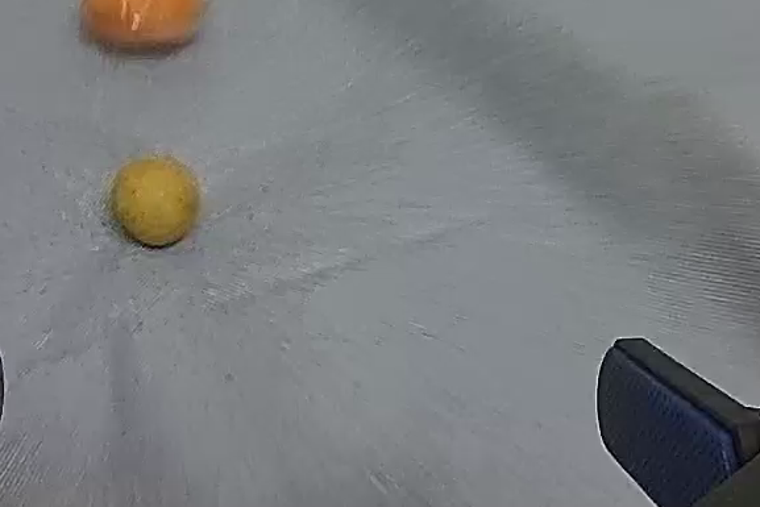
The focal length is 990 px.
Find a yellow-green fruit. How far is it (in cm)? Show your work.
Position in the image: (154, 200)
Opposite edges: (153, 154), (153, 249)
Span in pixels = 249 - 154 = 95 px
Physical span: about 2.8 cm
Distance = focal length * physical span / span in pixels = 990 * 2.8 / 95 = 29.2 cm
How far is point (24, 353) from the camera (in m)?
0.259
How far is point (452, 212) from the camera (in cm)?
28.5
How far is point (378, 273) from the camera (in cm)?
27.1
